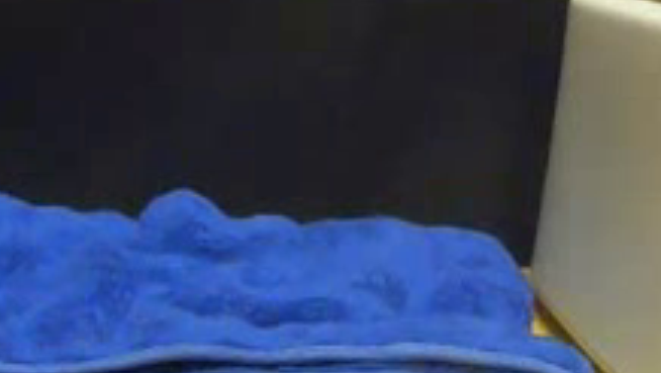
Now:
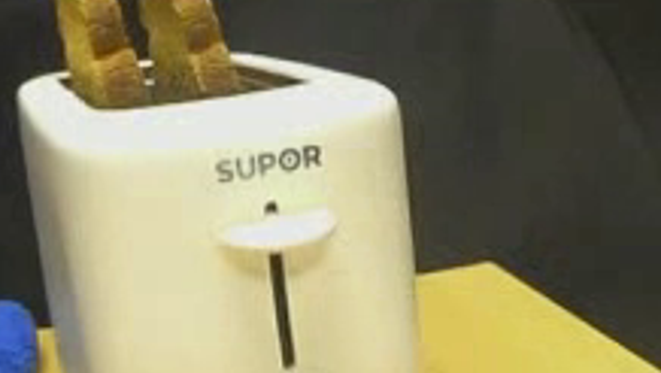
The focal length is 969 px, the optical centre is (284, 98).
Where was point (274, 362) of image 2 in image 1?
out of view
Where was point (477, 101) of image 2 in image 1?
out of view
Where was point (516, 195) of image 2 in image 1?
out of view
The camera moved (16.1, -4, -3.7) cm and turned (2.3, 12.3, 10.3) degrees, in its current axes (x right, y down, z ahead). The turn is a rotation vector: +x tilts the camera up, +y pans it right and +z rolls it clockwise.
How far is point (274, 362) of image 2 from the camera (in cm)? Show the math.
Same point in image 1: out of view, so can't triangulate
Depth by eye ~ 31.7 cm
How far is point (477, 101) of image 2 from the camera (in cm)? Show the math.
Same point in image 1: out of view, so can't triangulate
Depth by eye ~ 60.7 cm
